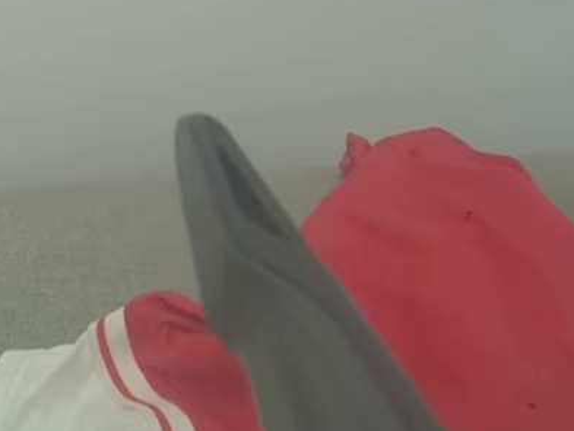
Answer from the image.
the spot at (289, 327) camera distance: 7.9 centimetres
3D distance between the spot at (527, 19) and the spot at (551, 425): 55.3 centimetres
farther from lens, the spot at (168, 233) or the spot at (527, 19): the spot at (527, 19)
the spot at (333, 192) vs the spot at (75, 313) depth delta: 11.3 centimetres
